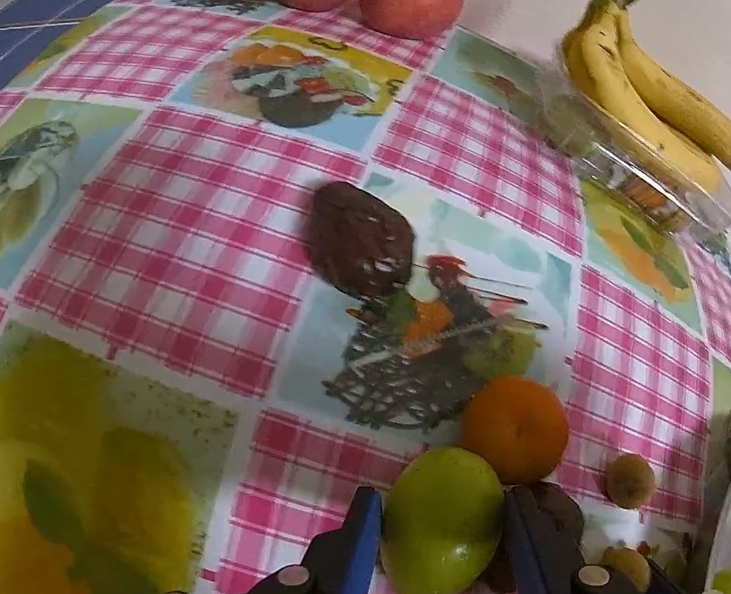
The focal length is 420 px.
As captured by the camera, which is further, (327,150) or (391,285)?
(327,150)

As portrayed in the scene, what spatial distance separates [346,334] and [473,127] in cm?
16.3

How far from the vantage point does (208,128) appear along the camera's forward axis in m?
0.188

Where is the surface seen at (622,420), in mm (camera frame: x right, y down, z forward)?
(127, 57, 169)

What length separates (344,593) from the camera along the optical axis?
0.211 feet

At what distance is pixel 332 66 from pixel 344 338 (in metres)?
0.183

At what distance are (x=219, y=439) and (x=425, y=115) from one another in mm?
203

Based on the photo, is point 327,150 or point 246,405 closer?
point 246,405

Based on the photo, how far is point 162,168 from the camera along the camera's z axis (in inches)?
6.79

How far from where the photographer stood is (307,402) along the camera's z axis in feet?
0.463

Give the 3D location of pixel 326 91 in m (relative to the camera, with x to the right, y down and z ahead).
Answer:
(-0.026, -0.120, 0.219)

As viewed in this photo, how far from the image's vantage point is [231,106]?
197 millimetres

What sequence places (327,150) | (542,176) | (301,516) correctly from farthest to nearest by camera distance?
(542,176) > (327,150) > (301,516)

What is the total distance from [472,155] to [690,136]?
19.3 centimetres

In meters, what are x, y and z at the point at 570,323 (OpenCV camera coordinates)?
(0.098, 0.010, 0.183)

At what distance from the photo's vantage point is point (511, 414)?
0.124 metres

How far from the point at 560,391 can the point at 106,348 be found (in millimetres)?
189

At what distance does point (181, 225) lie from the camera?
0.161m

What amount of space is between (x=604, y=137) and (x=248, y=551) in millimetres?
289

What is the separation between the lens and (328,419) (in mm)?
140

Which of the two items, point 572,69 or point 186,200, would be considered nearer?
point 186,200

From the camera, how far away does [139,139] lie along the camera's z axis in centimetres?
17.8

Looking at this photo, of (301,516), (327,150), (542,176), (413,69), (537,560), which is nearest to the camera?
(537,560)
